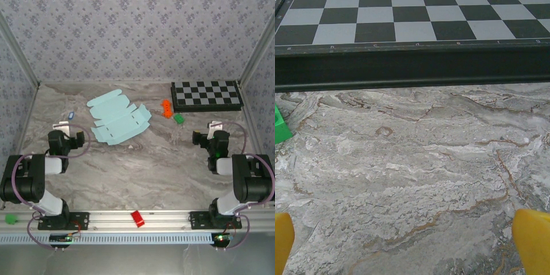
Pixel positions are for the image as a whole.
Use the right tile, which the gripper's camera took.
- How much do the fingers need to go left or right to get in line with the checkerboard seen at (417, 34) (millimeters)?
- Right 16 mm.
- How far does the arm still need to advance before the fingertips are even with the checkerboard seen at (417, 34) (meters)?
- About 0.176 m.
